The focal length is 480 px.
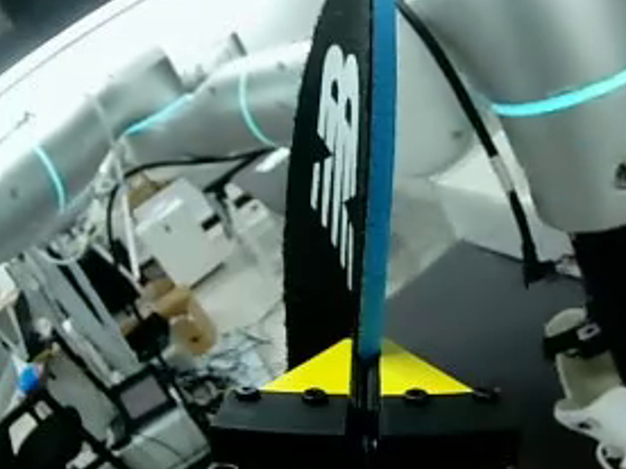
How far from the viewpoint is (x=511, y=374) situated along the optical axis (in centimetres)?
58.7

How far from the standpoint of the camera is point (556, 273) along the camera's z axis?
2.243ft

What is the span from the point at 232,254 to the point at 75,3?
114.01 inches

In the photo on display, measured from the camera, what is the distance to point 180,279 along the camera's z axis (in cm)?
378.9

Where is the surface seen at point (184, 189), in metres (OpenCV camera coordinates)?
(-1.093, -0.364, 3.974)

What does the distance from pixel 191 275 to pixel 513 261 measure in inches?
131.56

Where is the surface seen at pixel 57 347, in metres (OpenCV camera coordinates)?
(-1.313, 0.613, 2.181)

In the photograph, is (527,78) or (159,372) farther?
(159,372)

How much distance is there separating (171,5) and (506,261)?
4.462 metres

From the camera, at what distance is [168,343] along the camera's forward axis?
95.51 inches

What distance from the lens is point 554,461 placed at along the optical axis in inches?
17.38

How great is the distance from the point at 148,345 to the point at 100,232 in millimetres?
2292

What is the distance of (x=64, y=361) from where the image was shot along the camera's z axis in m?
2.239

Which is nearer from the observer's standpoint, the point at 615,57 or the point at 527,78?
the point at 615,57

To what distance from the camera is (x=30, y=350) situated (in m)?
1.845

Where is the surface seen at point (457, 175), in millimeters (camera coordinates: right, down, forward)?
(271, -109, 871)

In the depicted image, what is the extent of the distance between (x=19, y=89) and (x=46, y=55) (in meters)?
0.449

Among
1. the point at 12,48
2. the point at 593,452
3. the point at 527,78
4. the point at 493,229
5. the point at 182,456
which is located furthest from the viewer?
the point at 12,48

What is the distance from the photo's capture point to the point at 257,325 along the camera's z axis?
2805mm

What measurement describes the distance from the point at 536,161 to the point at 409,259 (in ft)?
7.706

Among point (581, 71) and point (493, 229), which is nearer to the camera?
point (581, 71)

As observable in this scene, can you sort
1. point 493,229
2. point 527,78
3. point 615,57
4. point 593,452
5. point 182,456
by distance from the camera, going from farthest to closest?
point 182,456 > point 493,229 > point 593,452 > point 527,78 > point 615,57

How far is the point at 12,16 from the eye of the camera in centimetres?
370.8
